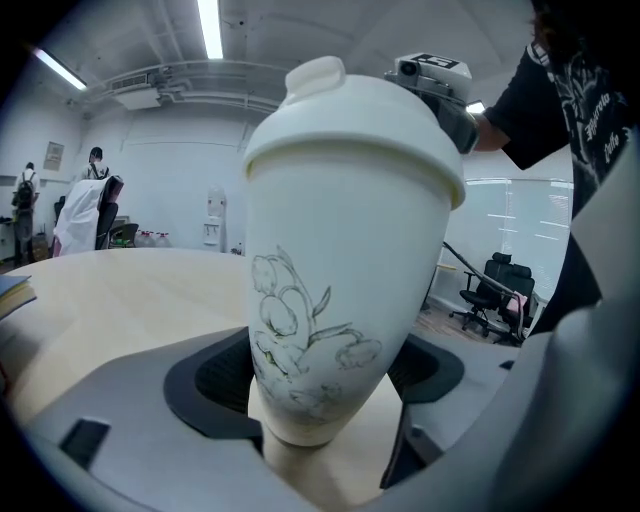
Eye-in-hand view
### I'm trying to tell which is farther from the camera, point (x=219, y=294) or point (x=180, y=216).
point (x=180, y=216)

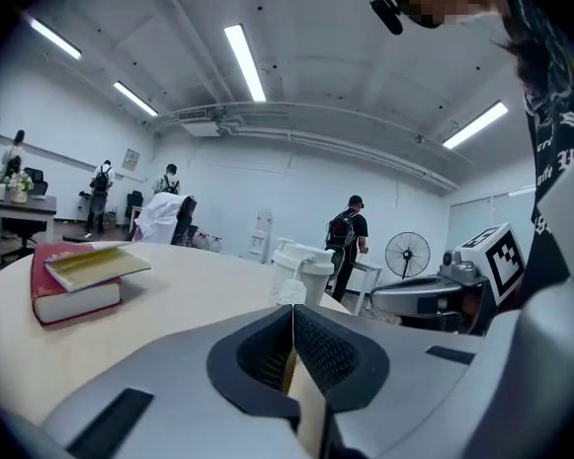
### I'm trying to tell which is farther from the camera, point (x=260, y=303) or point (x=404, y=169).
point (x=404, y=169)

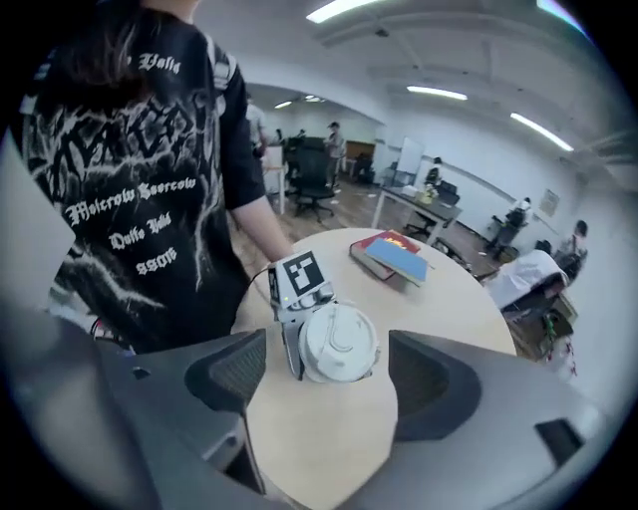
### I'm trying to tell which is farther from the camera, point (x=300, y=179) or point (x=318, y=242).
point (x=300, y=179)

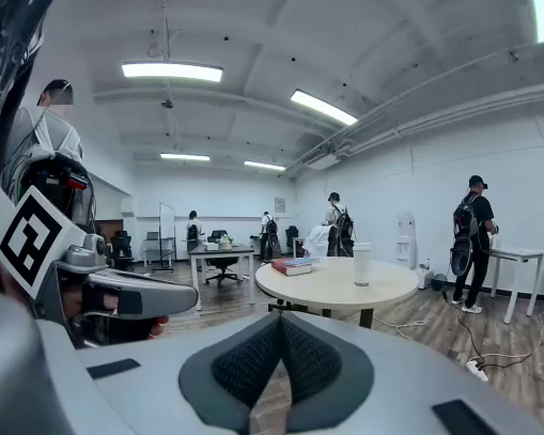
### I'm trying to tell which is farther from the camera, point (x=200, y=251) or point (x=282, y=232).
point (x=282, y=232)

